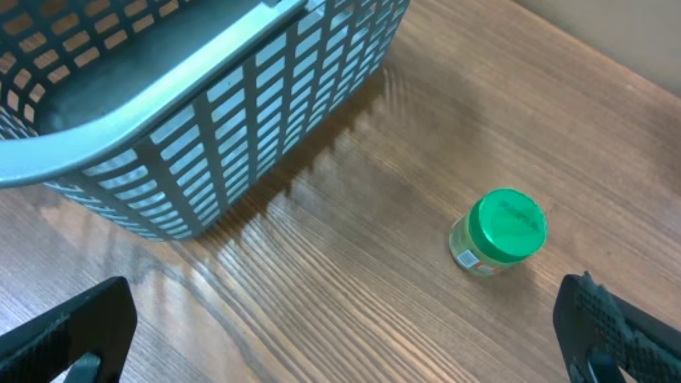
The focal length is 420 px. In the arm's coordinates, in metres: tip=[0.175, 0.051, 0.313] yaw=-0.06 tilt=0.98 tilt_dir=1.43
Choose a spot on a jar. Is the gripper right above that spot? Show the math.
Jar: at (499, 233)
Going straight down, the gripper lands at: (297, 364)
Error right in the image: about 0.170 m
Error up in the image: about 0.104 m
Image right, in the arm's axes = (cos(yaw), sin(yaw)) = (cos(-0.06), sin(-0.06)) = (0.998, -0.060)
Image up, in the arm's axes = (-sin(yaw), cos(yaw)) = (0.060, 0.998)
Move = error right * image right + error up * image up = 0.170 * (0.998, -0.060) + 0.104 * (0.060, 0.998) = (0.176, 0.094) m
Target = tip + move = (0.175, 0.051) + (0.176, 0.094) = (0.351, 0.145) m
Distance to move = sqrt(0.176^2 + 0.094^2) = 0.200 m
Lined up (within 0.02 m)? 0.200 >= 0.02, so no
